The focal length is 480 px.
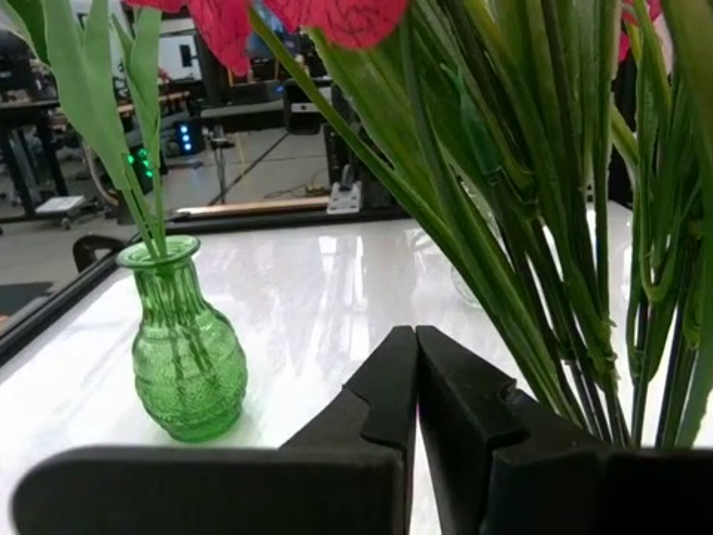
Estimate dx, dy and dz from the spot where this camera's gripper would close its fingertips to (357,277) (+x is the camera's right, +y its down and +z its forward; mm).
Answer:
(-13, -9, 428)

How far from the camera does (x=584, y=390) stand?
102 mm

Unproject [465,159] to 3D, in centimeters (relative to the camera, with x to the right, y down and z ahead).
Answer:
(2.1, -2.1, 9.2)

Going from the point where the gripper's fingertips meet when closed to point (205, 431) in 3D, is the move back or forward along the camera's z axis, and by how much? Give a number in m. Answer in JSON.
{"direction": "forward", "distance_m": 0.212}

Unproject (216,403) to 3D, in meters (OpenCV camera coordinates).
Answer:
(-0.092, 0.090, 0.319)

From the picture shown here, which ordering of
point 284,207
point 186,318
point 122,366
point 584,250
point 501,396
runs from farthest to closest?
1. point 284,207
2. point 122,366
3. point 186,318
4. point 584,250
5. point 501,396

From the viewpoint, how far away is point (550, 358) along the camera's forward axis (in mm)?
100

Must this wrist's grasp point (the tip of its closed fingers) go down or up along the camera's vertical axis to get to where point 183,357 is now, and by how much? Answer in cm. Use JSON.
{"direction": "down", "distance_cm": 3.5}

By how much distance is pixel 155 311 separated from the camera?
29.1cm

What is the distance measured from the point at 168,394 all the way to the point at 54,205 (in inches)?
164.48

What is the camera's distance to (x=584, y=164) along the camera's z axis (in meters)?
0.088

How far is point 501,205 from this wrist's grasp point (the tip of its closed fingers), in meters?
0.039

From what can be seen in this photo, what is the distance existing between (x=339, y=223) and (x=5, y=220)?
3803 millimetres

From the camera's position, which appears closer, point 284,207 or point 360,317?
point 360,317

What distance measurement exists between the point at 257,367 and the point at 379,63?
34.2 centimetres

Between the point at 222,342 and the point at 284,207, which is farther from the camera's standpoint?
the point at 284,207

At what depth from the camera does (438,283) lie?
1.651 ft

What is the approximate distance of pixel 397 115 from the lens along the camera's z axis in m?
0.092

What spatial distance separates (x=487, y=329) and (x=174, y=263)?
0.265m

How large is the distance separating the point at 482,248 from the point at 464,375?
27 millimetres

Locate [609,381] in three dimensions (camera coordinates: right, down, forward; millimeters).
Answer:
(54, 24, 100)

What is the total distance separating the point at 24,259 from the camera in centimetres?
302.6

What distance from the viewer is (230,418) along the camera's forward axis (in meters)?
0.334

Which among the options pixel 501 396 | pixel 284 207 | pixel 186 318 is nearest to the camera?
pixel 501 396

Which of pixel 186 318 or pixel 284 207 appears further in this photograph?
pixel 284 207

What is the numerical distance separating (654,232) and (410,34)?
0.226 ft

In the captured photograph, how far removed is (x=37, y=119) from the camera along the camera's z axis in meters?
3.873
